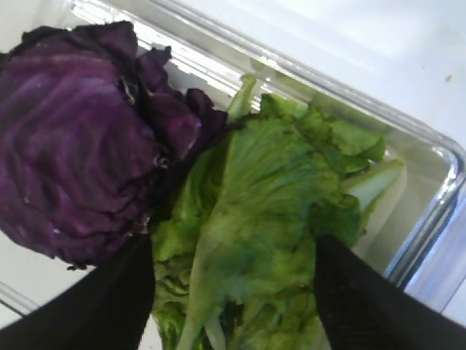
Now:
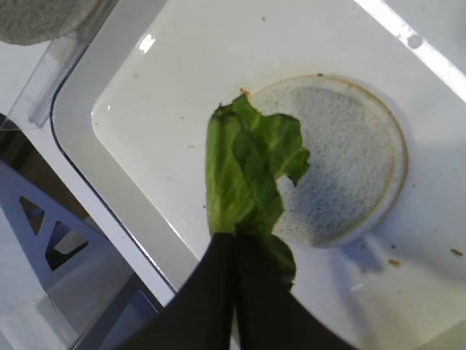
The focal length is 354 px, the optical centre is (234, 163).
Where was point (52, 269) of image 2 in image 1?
out of view
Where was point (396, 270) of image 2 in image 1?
out of view
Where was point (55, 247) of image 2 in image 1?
out of view
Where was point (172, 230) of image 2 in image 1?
out of view
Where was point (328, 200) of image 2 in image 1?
out of view
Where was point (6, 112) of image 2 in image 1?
out of view
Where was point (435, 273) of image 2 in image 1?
out of view
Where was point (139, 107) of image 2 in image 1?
out of view
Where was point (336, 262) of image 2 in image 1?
out of view
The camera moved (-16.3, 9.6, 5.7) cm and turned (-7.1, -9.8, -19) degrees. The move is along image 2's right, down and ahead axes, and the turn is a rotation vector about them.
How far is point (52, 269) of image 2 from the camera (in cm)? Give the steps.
Match in image 1: out of view, so can't triangulate
Estimated depth ≈ 46.4 cm
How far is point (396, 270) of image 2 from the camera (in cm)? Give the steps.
Match in image 1: out of view, so can't triangulate
Estimated depth ≈ 18.4 cm
